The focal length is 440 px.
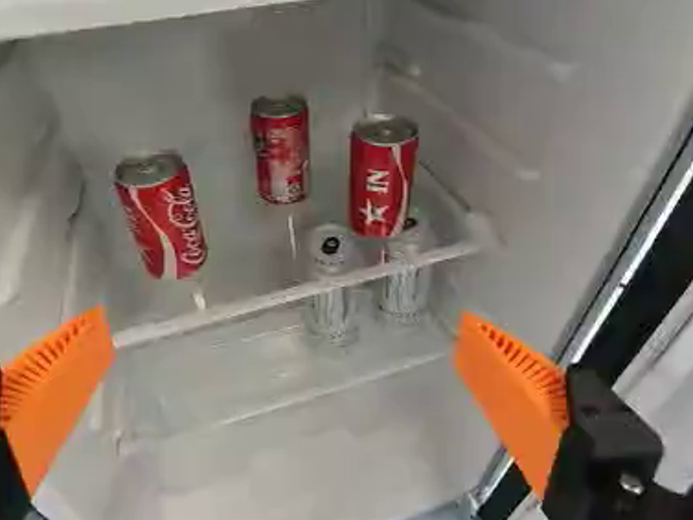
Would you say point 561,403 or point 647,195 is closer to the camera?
point 561,403

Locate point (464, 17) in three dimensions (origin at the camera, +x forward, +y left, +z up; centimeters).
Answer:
(38.1, -10.2, 21.1)

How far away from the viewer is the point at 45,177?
35.8 centimetres

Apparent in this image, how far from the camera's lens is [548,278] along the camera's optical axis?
38.5 cm

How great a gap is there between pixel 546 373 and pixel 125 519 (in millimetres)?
454

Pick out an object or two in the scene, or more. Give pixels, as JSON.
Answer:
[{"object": "clear shelf", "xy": [238, 305]}]

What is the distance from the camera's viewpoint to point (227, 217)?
1.940ft

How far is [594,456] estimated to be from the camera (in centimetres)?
11.6

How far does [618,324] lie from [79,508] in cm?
42.8

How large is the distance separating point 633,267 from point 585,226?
0.039 metres

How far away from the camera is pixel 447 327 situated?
21.95 inches

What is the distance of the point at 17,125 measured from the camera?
320 millimetres

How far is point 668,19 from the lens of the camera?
244mm

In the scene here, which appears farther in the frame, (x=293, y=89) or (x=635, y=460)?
(x=293, y=89)

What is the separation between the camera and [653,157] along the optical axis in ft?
0.912

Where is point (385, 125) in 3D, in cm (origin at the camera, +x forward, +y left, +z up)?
(37.5, -3.3, 11.5)

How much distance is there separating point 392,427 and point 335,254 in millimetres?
352

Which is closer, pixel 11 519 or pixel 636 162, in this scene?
pixel 11 519
